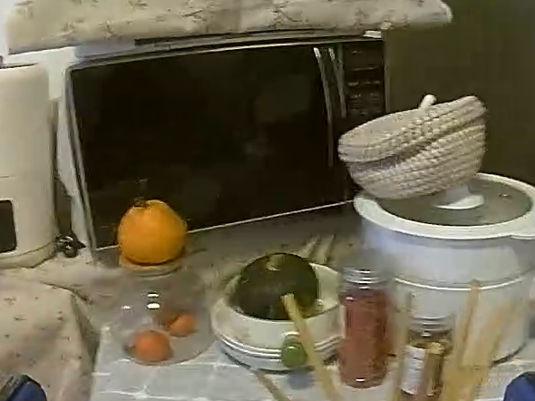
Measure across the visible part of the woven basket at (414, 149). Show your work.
Actual span ≈ 16.7 cm
Opposite edges: (353, 180), (485, 124)
Apparent span = √((485 - 353)² + (180 - 124)²) = 143 px
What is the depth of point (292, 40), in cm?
73.2
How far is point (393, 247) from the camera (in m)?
0.59
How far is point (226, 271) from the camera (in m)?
0.81
